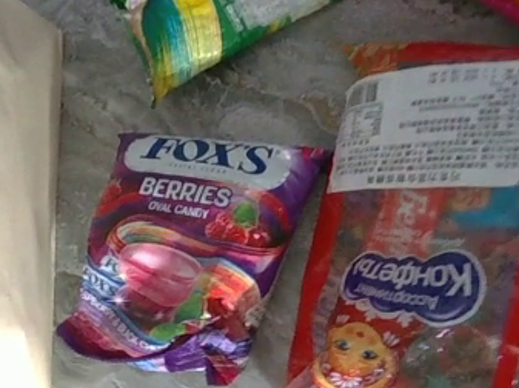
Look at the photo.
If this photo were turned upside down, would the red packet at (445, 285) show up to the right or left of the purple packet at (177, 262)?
Left
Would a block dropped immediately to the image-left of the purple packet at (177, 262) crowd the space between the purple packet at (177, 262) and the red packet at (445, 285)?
No
